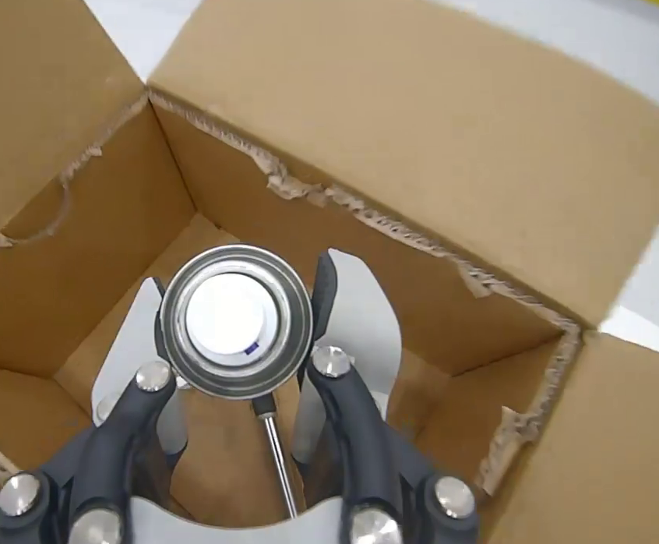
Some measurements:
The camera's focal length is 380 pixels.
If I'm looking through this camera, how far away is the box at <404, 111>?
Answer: 21 cm
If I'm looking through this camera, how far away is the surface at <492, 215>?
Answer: 20 cm
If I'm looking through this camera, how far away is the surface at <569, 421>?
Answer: 18 cm
